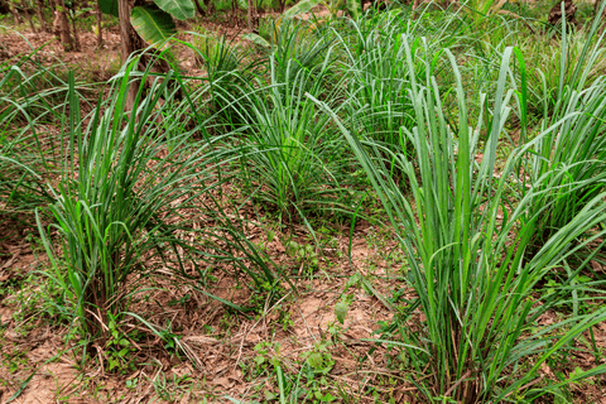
The tall green grass clump at column 139, row 205 — depth?
Options: 0.24 m | 0.47 m | 1.86 m | 0.94 m
1.86 m
Along the viewing direction, how far away is the large green leaf at column 153, row 25?
Options: 2.09 m | 3.22 m
3.22 m
Work out how far pixel column 270, row 318 is from the camera's viewpoint.
Options: 0.92 m | 2.01 m
2.01 m
dist the large green leaf at column 153, row 25 to the tall green grass clump at column 139, row 205?
Options: 1.78 m | 5.90 m | 3.24 m | 0.98 m
1.78 m
distance camera pixel column 118, row 186
Options: 1.75 m | 0.98 m | 3.13 m
1.75 m
Estimate how far pixel column 349, row 328 lies from pixel column 118, row 186 in the physical scene.
Options: 0.97 m | 0.50 m
0.97 m
Give me the range from the camera to pixel column 605, row 293.
Options: 4.36 m | 1.99 m
1.99 m
